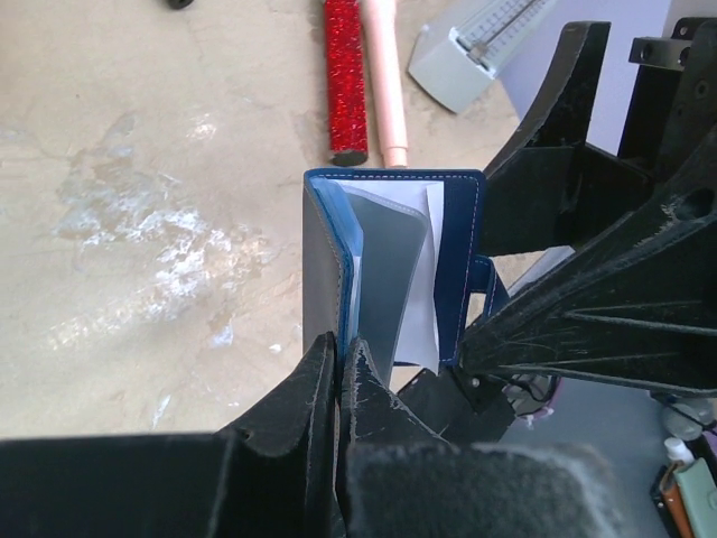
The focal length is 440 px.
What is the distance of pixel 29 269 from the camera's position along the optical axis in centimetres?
29.6

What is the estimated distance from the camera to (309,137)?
44.7 cm

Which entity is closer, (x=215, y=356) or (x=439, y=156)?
(x=215, y=356)

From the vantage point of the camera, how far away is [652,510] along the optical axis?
64.0cm

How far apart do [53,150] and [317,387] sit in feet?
1.09

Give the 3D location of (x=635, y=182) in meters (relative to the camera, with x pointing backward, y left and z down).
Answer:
(-0.167, -0.105, -0.035)

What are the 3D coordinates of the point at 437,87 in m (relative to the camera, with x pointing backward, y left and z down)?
(-0.548, -0.090, -0.232)

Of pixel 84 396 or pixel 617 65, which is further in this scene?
pixel 617 65

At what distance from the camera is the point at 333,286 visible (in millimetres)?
143

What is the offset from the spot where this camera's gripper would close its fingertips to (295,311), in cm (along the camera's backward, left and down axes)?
(-25.2, 5.6, 1.1)

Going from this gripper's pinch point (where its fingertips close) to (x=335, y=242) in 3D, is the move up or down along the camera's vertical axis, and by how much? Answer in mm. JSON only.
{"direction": "up", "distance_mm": 34}

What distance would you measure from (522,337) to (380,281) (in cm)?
7.4

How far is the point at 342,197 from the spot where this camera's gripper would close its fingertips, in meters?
0.06

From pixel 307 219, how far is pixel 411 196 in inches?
1.84

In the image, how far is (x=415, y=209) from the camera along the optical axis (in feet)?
0.63

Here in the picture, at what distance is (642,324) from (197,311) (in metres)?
0.31

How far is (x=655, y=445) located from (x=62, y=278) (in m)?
0.82

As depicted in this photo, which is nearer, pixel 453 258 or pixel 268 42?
pixel 453 258

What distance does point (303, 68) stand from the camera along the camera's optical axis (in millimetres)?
461

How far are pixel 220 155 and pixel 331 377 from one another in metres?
0.34

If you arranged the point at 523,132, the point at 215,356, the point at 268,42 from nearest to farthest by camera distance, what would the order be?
the point at 523,132
the point at 215,356
the point at 268,42

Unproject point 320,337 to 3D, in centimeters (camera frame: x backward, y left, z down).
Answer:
(-13.9, 1.4, 2.1)

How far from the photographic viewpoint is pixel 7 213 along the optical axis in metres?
0.29

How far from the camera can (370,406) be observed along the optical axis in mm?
86

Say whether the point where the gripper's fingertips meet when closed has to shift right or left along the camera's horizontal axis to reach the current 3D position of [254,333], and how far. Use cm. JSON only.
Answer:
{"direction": "left", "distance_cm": 8.7}

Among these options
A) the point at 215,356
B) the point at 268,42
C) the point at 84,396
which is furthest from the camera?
the point at 268,42

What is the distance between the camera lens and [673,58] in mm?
151
